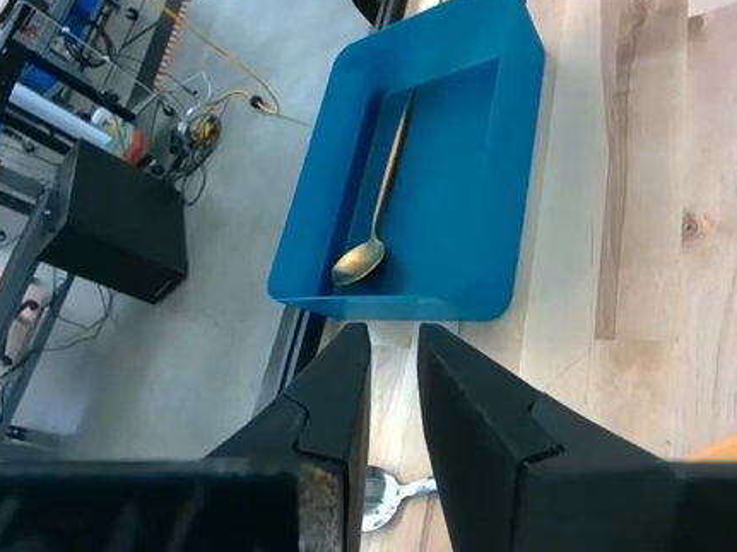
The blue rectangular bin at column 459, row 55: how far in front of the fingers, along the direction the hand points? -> 16.3 inches
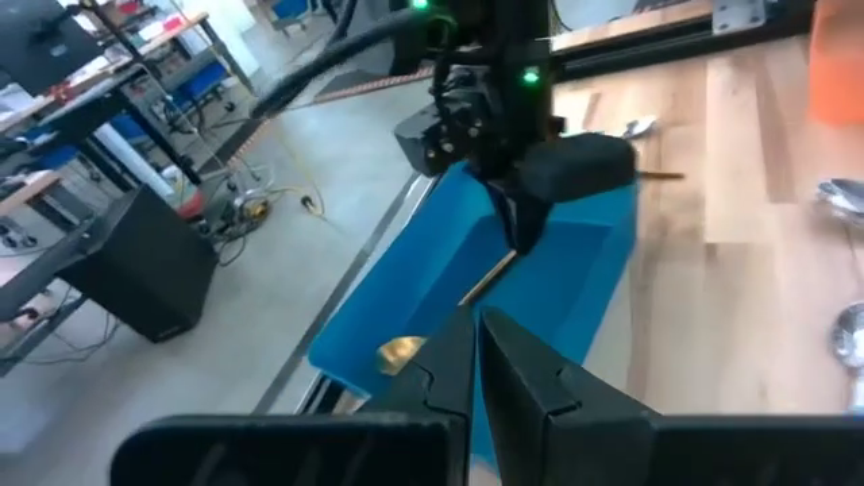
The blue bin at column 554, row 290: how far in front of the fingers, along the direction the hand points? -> 9.5 inches
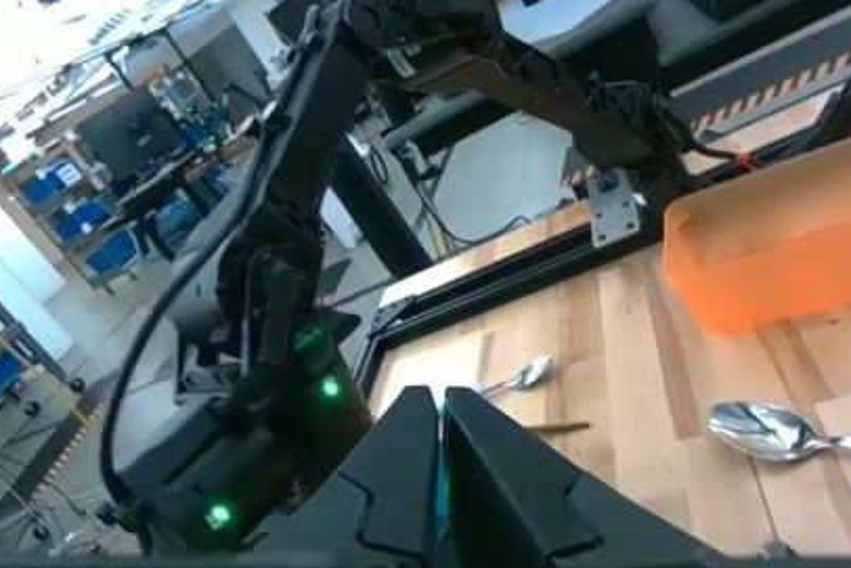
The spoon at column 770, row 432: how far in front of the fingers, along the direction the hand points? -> 10.5 inches
